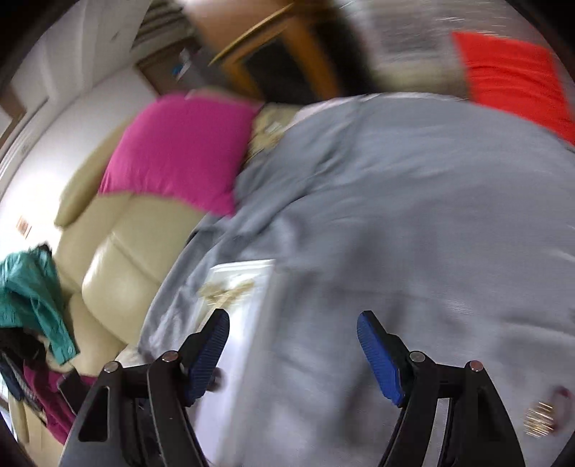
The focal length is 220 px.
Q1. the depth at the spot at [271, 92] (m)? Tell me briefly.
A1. The spot at [271, 92] has a depth from the camera of 0.725 meters.

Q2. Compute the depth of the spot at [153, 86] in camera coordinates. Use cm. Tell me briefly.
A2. The camera is separated from the spot at [153, 86] by 258.7 centimeters.

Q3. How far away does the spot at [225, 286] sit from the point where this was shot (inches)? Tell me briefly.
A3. Along the camera's viewing axis, the spot at [225, 286] is 13.7 inches out.

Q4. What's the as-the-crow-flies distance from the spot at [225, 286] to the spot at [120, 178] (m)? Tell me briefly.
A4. distance from the spot at [225, 286] to the spot at [120, 178] is roughly 0.380 meters

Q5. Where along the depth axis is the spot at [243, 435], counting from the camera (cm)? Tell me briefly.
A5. In camera coordinates, the spot at [243, 435] has a depth of 21.6 centimeters.

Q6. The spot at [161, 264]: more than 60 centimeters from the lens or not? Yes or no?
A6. No

